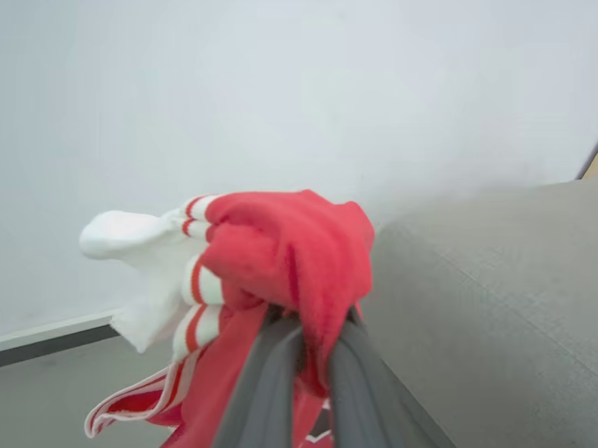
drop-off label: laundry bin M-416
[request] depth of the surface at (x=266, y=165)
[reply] 26.0 inches
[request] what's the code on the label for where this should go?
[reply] it's M-416
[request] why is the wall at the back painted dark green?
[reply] it isn't, it's a plain whitish wall
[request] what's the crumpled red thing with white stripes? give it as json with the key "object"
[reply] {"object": "piece of clothing"}
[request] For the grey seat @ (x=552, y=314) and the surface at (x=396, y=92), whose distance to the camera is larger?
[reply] the surface at (x=396, y=92)
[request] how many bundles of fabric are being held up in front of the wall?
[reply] there's just one bundle of fabric.
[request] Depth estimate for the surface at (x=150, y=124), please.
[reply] 20.3 inches
